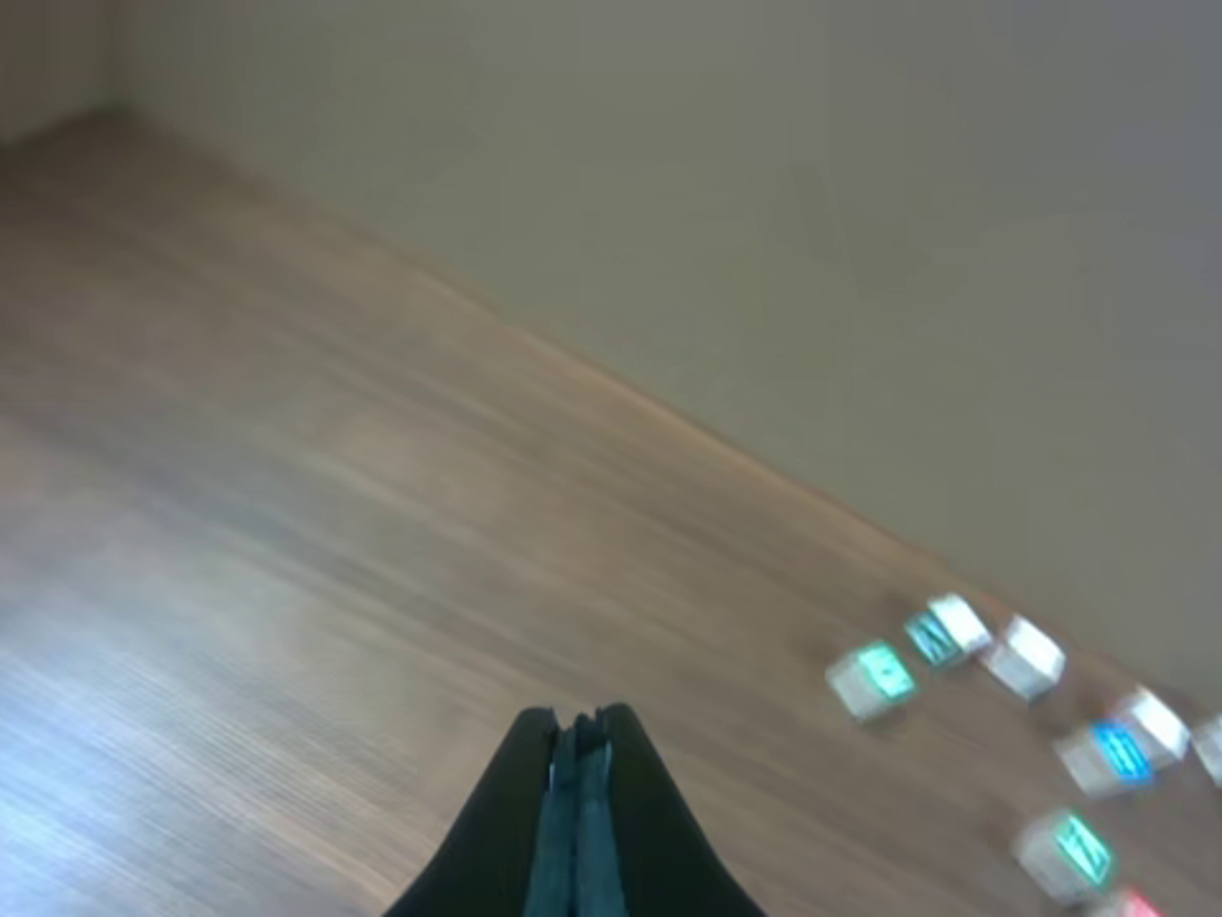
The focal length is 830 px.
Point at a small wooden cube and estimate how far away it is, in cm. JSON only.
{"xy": [871, 678], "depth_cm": 47.8}
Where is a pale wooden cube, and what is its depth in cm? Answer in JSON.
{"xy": [1024, 661], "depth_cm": 53.2}
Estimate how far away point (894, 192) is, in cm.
45.7
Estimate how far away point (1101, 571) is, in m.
0.56
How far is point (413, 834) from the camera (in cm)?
37.1
